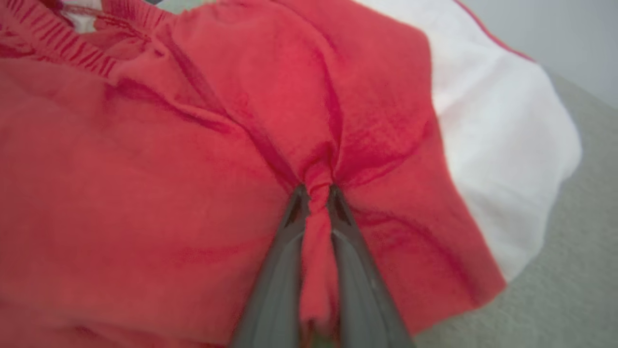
Give me the range from the camera to the spot at 567,75. [cm] A rough figure will do. Reply in plain English.
Answer:
Looks like 11 cm.
